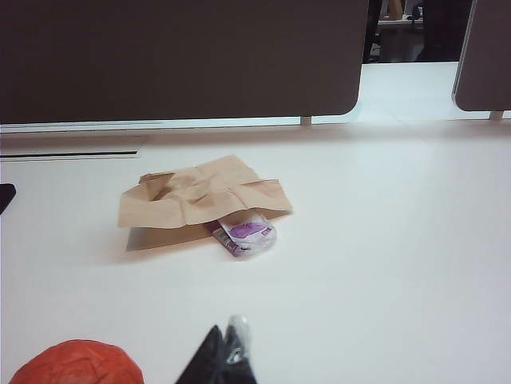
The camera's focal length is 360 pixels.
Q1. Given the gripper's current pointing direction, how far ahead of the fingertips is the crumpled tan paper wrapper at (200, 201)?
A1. ~11.7 in.

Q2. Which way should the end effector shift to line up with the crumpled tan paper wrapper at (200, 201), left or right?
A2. Left.

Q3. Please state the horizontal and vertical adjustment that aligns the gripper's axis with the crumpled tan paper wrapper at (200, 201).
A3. 2.7 in left and 6.1 in down.

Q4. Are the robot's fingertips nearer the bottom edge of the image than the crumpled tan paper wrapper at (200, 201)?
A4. Yes.

